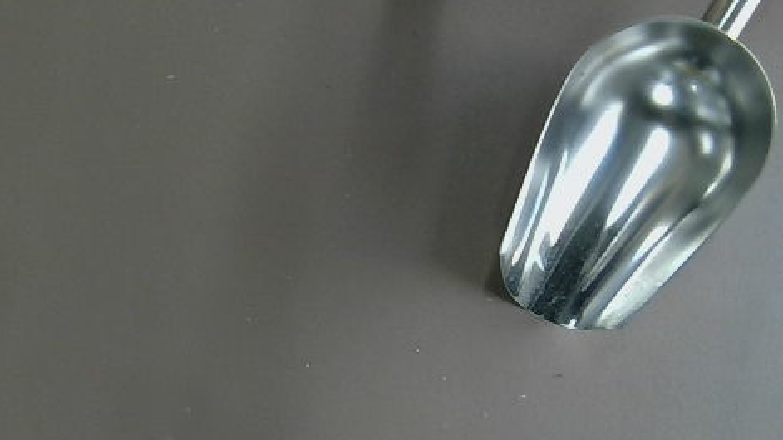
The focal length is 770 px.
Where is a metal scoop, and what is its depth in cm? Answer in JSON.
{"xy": [652, 150], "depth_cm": 36.0}
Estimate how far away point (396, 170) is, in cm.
38.1
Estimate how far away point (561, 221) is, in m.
0.36
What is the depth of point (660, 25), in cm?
34.7
